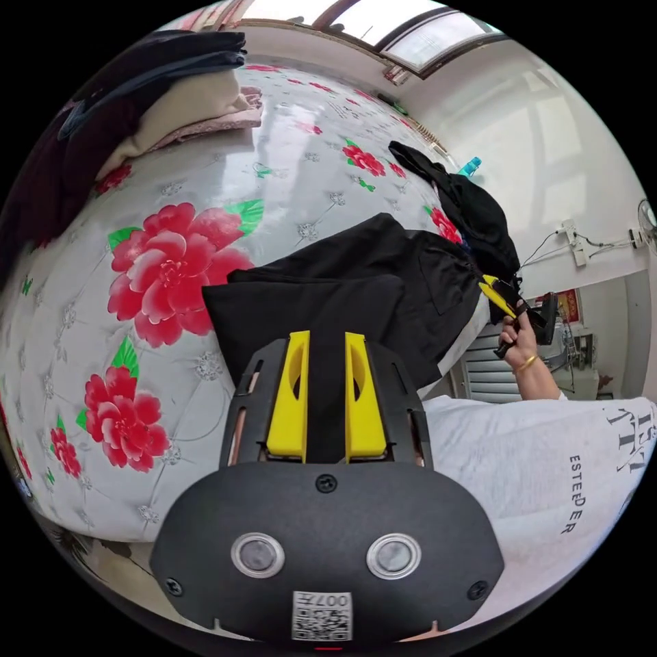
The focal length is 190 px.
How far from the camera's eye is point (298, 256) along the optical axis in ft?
0.973

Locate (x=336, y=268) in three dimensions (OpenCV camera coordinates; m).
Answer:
(0.009, -0.116, 0.331)

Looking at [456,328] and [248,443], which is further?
[456,328]

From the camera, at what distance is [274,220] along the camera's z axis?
29.6 cm

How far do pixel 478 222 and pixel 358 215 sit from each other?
0.737 metres

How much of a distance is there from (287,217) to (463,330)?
0.624 metres

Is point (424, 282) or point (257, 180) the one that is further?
point (424, 282)

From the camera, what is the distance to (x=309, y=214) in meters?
0.333

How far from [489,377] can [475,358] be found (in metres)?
0.274

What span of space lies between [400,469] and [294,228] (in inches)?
14.24

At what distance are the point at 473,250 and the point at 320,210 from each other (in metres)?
0.772

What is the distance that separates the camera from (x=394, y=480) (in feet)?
0.152

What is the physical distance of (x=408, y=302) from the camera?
0.398 m

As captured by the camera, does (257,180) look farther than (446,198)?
No

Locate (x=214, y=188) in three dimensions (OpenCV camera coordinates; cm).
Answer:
(-21.2, -26.4, 25.2)

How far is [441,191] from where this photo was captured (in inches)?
27.83

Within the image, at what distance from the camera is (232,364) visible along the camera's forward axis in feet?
0.758

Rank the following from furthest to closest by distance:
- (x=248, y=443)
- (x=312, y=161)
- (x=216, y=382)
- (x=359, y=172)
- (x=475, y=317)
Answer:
(x=475, y=317)
(x=359, y=172)
(x=312, y=161)
(x=216, y=382)
(x=248, y=443)

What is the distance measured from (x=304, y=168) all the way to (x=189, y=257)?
0.340m

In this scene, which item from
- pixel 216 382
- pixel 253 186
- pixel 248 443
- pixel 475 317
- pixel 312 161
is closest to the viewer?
pixel 248 443

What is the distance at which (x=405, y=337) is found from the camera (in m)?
0.365

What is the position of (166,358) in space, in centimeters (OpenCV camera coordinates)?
(-21.6, 3.3, 19.7)

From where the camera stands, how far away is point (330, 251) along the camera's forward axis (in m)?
0.323
